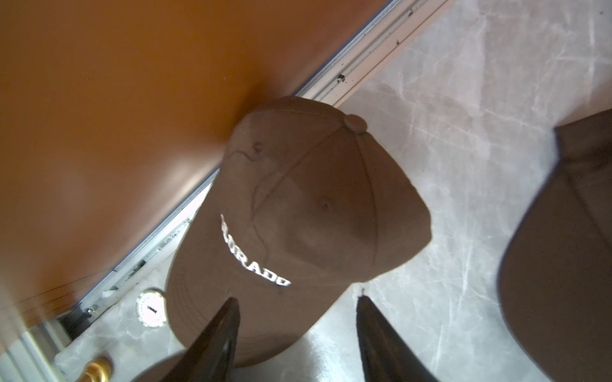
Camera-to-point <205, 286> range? Approx. 18.7 centimetres
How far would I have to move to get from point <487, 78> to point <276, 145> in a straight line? Approx. 18.8 centimetres
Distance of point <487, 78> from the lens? Approx. 17.7 centimetres
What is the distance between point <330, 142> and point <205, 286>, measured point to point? Approx. 15.9 centimetres
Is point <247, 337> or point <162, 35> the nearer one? Point <162, 35>
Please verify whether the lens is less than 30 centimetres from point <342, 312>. Yep
